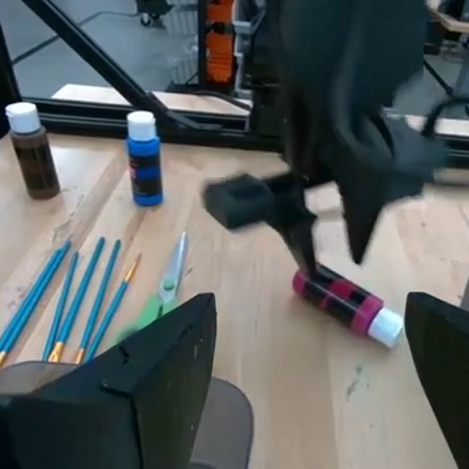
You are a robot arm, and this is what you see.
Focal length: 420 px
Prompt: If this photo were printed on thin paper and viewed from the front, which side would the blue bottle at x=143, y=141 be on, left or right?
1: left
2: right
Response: 1

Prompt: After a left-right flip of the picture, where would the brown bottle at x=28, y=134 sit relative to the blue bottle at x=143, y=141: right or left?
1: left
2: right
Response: 2

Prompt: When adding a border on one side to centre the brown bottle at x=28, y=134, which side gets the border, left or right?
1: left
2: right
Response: 1

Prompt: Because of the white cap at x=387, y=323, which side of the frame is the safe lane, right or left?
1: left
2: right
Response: 1

